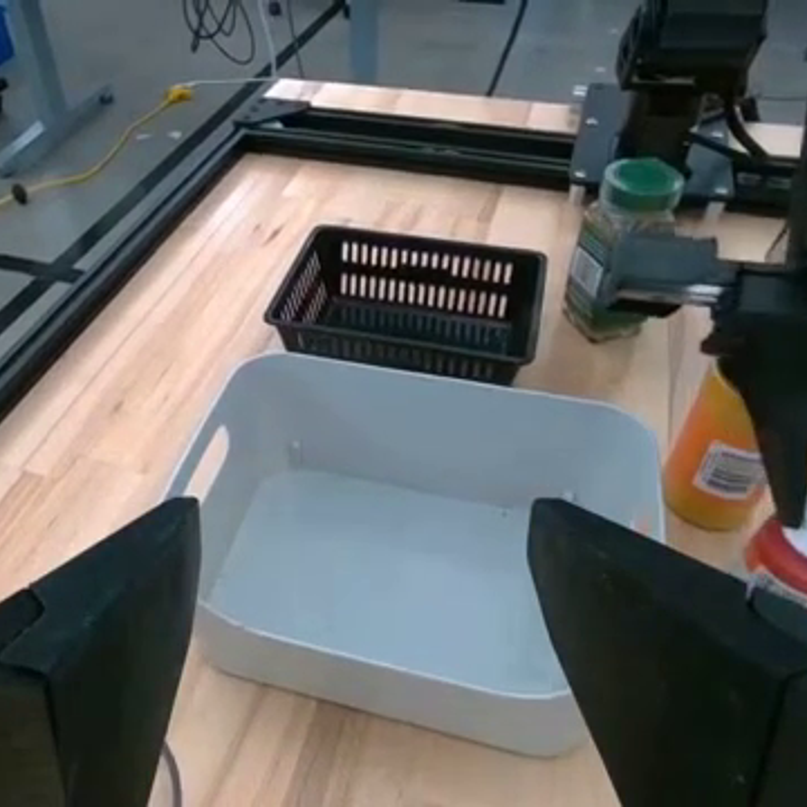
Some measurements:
Q: If only the right half of the picture were kept, would the orange spice bottle at (713, 478) be cropped out?
A: no
Q: Which of the green jar or the orange spice bottle at (713, 478) sits with a smaller gap to the image's upper border?
A: the green jar
Q: Suppose a laser rangefinder on the camera measures both. Which reflection returns later, the green jar or the red-capped bottle at (803, 561)?
A: the green jar
